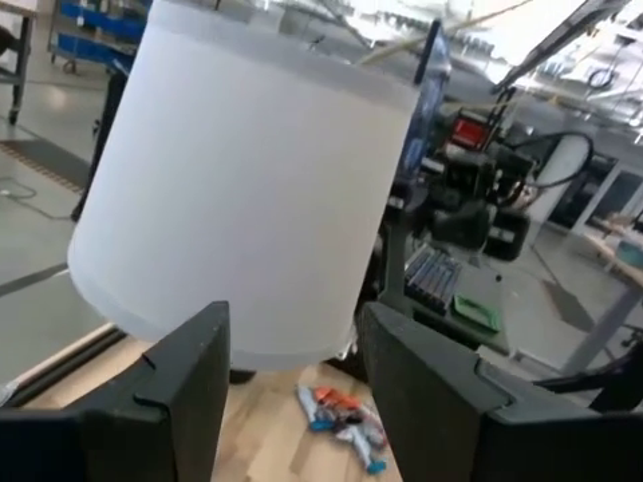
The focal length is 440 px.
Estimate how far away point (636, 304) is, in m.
3.192
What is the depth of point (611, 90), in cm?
452.4
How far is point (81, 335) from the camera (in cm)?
189.9
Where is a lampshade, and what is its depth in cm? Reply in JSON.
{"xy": [243, 188], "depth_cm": 26.2}
